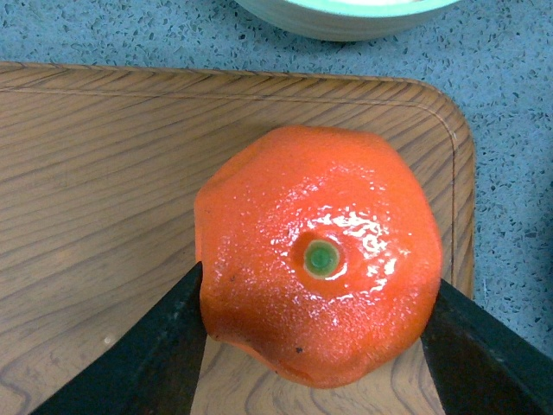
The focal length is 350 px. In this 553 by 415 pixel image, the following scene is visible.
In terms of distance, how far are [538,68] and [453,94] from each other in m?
0.043

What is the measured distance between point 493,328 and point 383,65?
0.118 m

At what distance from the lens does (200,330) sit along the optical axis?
3.36 inches

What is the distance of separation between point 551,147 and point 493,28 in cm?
6.0

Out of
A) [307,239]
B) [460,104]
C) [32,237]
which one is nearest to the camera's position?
[307,239]

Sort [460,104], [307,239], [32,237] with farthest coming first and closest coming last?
1. [460,104]
2. [32,237]
3. [307,239]

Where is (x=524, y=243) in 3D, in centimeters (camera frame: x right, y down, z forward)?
(11.1, 1.4, 15.3)

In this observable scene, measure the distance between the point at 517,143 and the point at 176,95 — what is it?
0.149 metres

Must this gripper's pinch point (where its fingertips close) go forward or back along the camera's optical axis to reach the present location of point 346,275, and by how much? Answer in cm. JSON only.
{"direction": "back", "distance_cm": 2.3}

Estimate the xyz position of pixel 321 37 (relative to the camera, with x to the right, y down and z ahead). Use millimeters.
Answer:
(16, -62, 122)

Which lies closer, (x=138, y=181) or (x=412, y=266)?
(x=412, y=266)

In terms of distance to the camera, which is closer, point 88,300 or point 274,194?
point 274,194

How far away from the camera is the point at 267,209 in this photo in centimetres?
8.1

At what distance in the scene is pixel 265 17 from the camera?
117mm

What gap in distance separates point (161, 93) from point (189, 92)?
0.036ft

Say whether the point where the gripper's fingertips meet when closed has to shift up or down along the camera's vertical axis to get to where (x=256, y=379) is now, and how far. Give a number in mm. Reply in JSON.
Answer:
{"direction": "down", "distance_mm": 47}

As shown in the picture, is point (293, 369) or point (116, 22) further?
point (116, 22)

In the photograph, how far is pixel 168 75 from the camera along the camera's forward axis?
0.448ft

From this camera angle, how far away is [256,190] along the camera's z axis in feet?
0.270

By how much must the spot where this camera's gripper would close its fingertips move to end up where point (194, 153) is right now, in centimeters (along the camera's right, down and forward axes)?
(-4.2, -4.1, 3.3)

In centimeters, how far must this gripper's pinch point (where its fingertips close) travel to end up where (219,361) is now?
6.0

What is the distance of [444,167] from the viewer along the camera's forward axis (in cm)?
13.9

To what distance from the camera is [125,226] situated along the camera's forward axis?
0.133 meters

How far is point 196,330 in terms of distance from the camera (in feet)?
0.270

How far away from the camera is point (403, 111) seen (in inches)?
5.46

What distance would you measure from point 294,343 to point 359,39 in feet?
0.345

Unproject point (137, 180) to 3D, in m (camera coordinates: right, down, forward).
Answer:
(-0.053, -0.013, 0.133)
